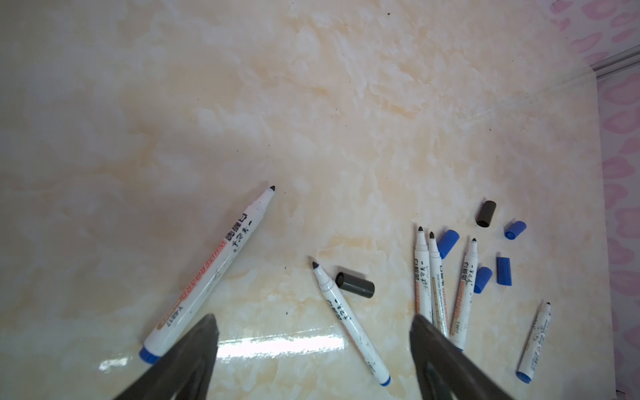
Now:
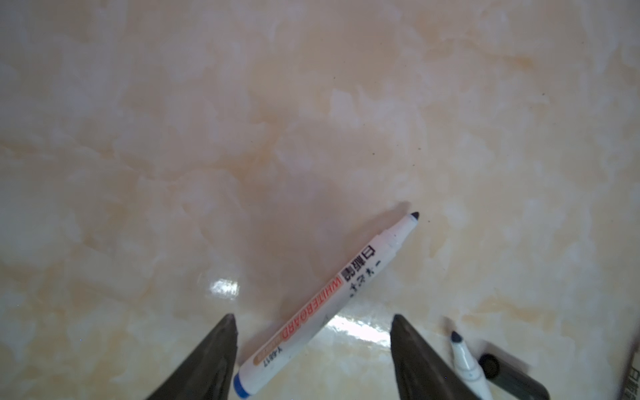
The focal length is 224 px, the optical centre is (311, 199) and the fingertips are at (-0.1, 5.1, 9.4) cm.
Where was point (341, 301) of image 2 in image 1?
[227, 256]
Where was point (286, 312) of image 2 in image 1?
[183, 283]
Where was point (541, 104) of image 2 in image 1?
[336, 115]
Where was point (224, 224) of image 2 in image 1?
[111, 220]
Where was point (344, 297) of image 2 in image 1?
[229, 253]
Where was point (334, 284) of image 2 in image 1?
[220, 246]
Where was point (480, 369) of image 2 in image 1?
[333, 282]
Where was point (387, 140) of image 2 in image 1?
[246, 140]
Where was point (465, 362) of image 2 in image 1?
[322, 280]
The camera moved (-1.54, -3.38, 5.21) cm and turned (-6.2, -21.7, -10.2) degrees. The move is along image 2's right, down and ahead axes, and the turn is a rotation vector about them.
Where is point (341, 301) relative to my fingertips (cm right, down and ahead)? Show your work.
In image 1: (227, 256)
Lens distortion: small
Without the rotation = (227, 256) rotated by (6.2, 21.7, 10.2) degrees = (310, 221)
Shift in y = 221 - 301 = -80 px
Pixels from centre = 221 - 199 = 22 px
Depth = (focal length * move down - pixels from centre * move ahead) / shift = (224 * (-3.38) - 22 * 5.21) / (-80) = (-757.12 - 114.62) / (-80) = -871.74 / (-80) = 10.9 cm
Right of the camera ~ 1.4 cm
Down from the camera ~ 4.6 cm
Offset = (right, down, depth) - fingertips = (1.4, 4.6, 10.9) - (-0.1, 5.1, 9.4) = (1.5, -0.5, 1.5) cm
Between the fingers? no
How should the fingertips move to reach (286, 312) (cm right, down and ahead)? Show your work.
In image 1: (183, 283)
Lens distortion: small
Without the rotation = (183, 283) rotated by (6.2, 21.7, 10.2) degrees = (273, 234)
Shift in y = 234 - 312 = -78 px
Pixels from centre = 234 - 199 = 35 px
Depth = (focal length * move down - pixels from centre * move ahead) / shift = (224 * (-3.38) - 35 * 5.21) / (-78) = (-757.12 - 182.35) / (-78) = -939.47 / (-78) = 12.0 cm
Right of the camera ~ -1.4 cm
Down from the camera ~ 5.6 cm
Offset = (right, down, depth) - fingertips = (-1.4, 5.6, 12.0) - (-0.1, 5.1, 9.4) = (-1.3, 0.5, 2.6) cm
Between the fingers? no
